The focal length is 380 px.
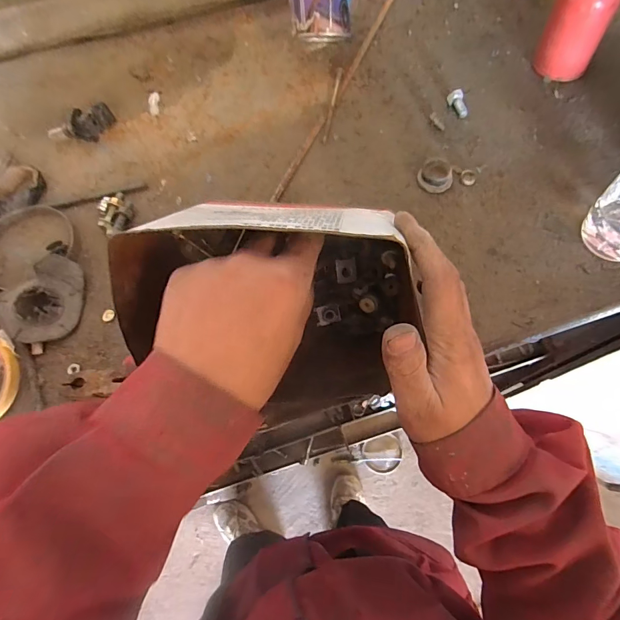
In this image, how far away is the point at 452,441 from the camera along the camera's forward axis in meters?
0.216

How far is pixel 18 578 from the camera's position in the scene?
0.511ft

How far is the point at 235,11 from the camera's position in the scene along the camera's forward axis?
51.2 cm

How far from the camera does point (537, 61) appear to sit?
427 mm

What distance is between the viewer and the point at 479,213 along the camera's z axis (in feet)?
1.231

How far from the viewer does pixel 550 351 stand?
0.757m

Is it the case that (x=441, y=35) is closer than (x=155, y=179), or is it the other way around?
(x=155, y=179)

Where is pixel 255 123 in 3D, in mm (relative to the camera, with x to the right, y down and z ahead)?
(-57, -205, 444)

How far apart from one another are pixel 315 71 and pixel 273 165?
0.141 m

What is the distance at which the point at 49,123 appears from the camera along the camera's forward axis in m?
0.472

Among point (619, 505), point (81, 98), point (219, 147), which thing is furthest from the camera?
point (619, 505)

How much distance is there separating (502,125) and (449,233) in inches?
6.04

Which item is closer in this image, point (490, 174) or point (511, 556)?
point (511, 556)

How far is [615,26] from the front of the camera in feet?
1.471

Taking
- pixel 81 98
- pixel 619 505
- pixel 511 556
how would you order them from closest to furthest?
1. pixel 511 556
2. pixel 81 98
3. pixel 619 505

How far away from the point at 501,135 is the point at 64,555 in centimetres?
49.0

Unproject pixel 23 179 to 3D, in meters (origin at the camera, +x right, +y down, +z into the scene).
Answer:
(-0.295, -0.134, 0.433)

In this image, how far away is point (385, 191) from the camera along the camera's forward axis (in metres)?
0.397

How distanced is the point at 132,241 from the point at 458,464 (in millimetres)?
233

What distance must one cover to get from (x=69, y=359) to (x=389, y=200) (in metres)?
0.334

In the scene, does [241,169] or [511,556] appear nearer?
[511,556]

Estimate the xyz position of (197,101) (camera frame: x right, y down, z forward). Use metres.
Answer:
(-0.125, -0.236, 0.464)

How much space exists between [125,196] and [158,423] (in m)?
0.308
